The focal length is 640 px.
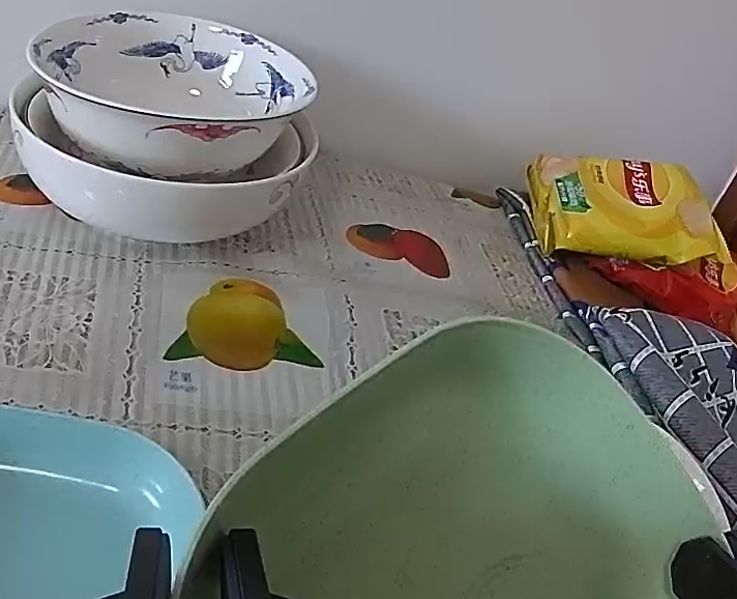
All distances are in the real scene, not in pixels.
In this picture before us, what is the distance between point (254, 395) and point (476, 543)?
18.7cm

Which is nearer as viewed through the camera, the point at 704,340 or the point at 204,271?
the point at 204,271

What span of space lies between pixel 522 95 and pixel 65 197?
0.424 metres

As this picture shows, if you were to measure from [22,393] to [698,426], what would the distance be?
1.304 ft

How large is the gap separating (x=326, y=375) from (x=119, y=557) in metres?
0.160

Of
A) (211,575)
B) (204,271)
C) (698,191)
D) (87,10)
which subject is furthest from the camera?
(698,191)

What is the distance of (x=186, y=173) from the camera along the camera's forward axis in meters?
0.337

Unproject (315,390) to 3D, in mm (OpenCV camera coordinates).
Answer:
(-28, 48, 338)

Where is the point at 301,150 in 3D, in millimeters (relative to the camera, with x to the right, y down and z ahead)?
(-39, -95, 401)

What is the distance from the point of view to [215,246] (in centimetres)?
39.7

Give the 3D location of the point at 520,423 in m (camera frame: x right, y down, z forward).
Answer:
(0.043, 0.033, 0.173)

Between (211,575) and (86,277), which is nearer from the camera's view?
(211,575)

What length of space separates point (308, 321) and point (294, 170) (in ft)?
0.288

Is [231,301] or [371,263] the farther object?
[371,263]

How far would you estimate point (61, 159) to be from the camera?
0.980ft

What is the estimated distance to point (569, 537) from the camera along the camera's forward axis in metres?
0.165

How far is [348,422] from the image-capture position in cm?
14.0

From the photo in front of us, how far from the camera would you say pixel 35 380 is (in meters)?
0.270

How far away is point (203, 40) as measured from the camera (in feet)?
1.422

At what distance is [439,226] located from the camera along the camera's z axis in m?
0.524

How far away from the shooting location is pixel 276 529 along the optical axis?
126 mm

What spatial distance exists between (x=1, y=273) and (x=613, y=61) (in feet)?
1.856

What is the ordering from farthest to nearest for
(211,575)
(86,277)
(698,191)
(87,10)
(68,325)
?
(698,191), (87,10), (86,277), (68,325), (211,575)
